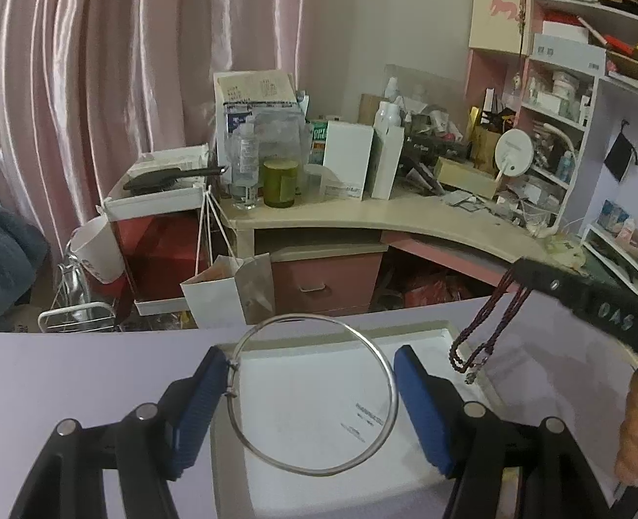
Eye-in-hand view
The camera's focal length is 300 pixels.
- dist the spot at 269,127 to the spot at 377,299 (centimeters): 70.4
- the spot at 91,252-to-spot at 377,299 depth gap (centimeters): 64.1
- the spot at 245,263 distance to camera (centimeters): 60.0
